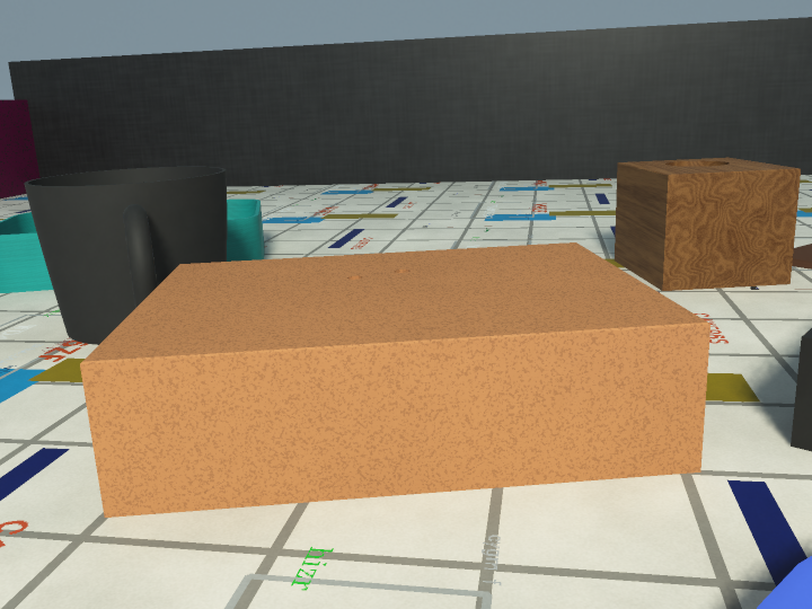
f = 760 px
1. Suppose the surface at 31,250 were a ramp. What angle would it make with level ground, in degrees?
90
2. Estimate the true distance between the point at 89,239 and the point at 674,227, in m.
0.294
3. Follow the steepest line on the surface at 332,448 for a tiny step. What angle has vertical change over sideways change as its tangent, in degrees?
90
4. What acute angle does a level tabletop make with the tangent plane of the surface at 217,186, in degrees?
86
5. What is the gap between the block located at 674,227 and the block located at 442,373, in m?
0.105
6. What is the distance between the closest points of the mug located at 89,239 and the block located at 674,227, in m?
0.230
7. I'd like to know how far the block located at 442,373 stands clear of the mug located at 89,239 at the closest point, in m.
0.011
